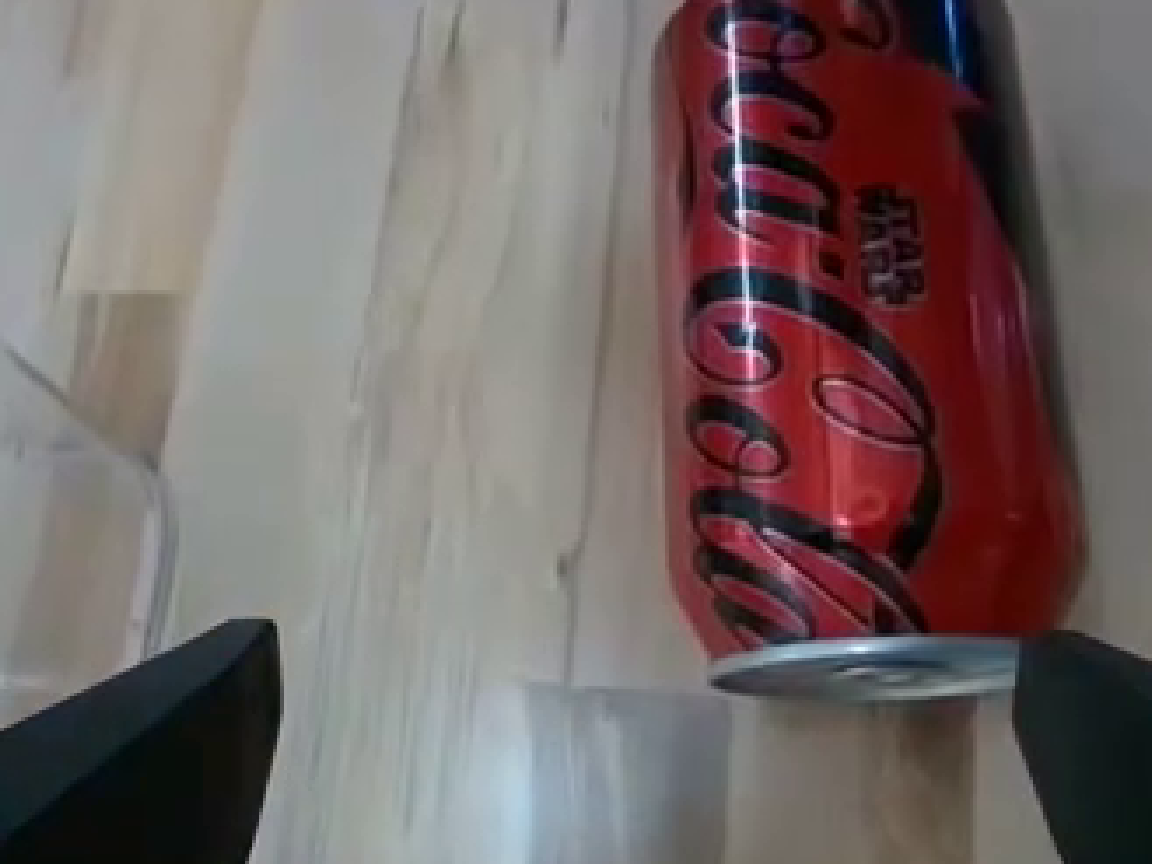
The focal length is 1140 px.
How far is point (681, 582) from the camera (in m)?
0.18
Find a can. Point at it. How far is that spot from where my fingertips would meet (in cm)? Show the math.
Where the fingertips would meet: pixel (655, 684), depth ≈ 11.0 cm
Can: pixel (863, 320), depth ≈ 16.3 cm
Forward = object depth − fingertip depth = 16.3 − 11.0 = 5.3 cm
Right of the fingertips ≈ 3.5 cm
Down from the fingertips ≈ -4.3 cm
Distance = √(forward² + right² + down²) = √(5.3² + 3.5² + (-4.3)²) = 7.7 cm
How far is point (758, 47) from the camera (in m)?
0.18
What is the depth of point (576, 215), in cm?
25.3
